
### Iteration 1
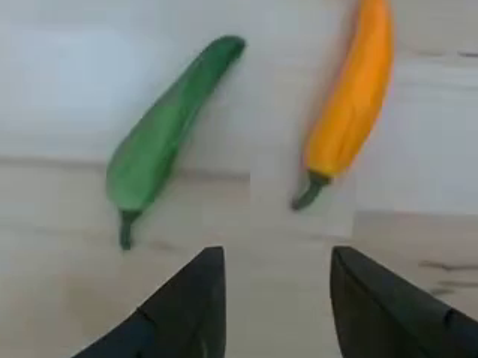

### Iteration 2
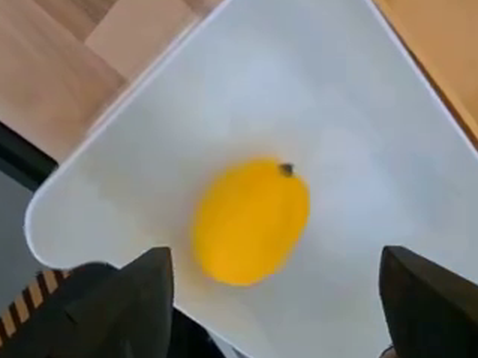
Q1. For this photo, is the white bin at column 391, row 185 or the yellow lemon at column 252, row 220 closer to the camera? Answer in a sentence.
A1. Measured from the camera, the closer of the white bin at column 391, row 185 and the yellow lemon at column 252, row 220 is the yellow lemon.

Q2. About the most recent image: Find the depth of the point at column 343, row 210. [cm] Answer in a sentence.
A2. The point at column 343, row 210 lies at roughly 27.4 cm from the camera.

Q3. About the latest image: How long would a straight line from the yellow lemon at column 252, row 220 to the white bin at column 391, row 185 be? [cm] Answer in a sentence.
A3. The distance of the yellow lemon at column 252, row 220 from the white bin at column 391, row 185 is about 9.0 cm.

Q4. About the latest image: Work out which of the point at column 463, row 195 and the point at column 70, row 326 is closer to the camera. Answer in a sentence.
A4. Comparing the point at column 463, row 195 with the point at column 70, row 326, the nearer to the camera is the point at column 70, row 326.

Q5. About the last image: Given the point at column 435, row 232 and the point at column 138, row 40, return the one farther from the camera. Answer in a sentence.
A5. Of the point at column 435, row 232 and the point at column 138, row 40, the one sitting further away is the point at column 435, row 232.

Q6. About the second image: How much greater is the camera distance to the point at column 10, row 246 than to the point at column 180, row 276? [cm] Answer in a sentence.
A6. Relative to the camera, the point at column 10, row 246 is deeper than the point at column 180, row 276 by 94.8 cm.

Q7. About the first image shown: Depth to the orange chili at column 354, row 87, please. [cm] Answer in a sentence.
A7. The camera is separated from the orange chili at column 354, row 87 by 13.4 cm.

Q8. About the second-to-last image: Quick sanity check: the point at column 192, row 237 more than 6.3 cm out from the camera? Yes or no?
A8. yes

